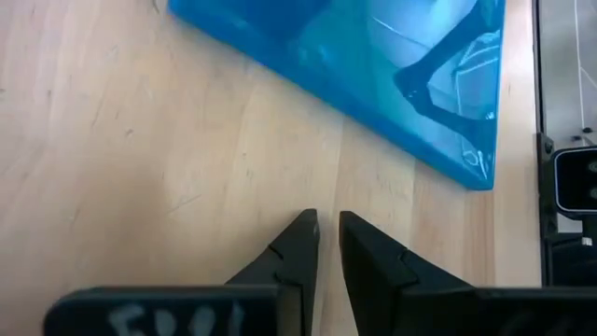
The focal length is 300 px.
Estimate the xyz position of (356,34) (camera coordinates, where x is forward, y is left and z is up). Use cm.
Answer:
(12.1, -2.2, 5.5)

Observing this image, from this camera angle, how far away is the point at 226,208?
9.0cm

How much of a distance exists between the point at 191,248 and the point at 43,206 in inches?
1.37

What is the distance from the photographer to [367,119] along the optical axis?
0.413 feet

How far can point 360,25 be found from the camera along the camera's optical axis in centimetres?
12.3

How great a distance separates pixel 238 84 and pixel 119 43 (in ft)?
0.111

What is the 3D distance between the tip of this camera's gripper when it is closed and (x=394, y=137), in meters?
0.052

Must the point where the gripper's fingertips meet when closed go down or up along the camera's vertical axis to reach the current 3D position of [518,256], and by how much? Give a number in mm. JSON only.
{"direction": "down", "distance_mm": 35}

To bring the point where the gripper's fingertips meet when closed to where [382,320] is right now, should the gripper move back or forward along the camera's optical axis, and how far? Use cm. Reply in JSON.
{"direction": "back", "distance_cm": 4.3}

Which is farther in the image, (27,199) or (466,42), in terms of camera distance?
(466,42)

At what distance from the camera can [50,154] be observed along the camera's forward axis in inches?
2.72

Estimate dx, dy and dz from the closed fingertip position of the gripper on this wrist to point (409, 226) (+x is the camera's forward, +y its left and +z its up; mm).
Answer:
(26, -39, -6)

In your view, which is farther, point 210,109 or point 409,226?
point 409,226

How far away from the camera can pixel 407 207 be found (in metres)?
0.136

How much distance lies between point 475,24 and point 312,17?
0.412 ft

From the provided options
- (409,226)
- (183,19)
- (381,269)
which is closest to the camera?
(381,269)

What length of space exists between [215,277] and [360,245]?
4.3 centimetres

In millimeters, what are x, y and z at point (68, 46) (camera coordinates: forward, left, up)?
(73, 57, 31)

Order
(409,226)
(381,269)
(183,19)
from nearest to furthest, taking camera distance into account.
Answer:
(381,269), (183,19), (409,226)

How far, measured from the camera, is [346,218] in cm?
9.8

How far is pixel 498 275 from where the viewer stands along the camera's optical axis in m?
0.175

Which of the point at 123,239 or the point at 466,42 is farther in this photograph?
the point at 466,42

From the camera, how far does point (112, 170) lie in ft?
0.247

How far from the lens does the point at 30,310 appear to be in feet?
0.214

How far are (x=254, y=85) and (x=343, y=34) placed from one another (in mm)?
44

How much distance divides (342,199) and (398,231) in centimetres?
3.4

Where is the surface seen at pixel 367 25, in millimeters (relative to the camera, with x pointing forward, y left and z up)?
(125, -27, 61)
